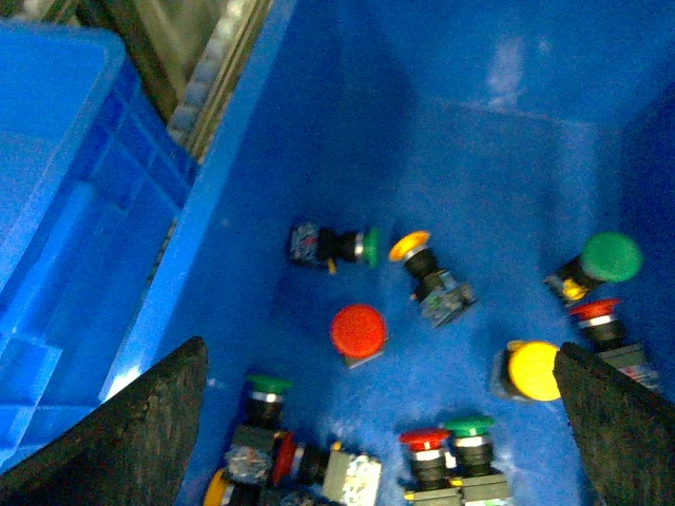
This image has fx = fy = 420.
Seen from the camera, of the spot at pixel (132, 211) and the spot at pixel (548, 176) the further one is the spot at pixel (548, 176).
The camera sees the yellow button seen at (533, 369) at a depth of 286 millimeters.
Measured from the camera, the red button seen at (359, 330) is 294 millimeters away.
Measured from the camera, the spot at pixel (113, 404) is 74 millimeters away.
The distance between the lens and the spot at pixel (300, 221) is 397 millimeters.
